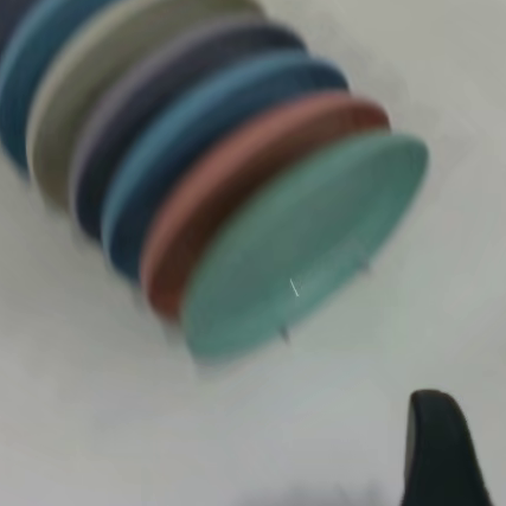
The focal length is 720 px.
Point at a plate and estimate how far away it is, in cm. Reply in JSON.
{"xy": [167, 271], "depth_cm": 43.2}
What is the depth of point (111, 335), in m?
0.56
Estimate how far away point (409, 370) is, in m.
0.55
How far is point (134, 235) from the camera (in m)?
0.44
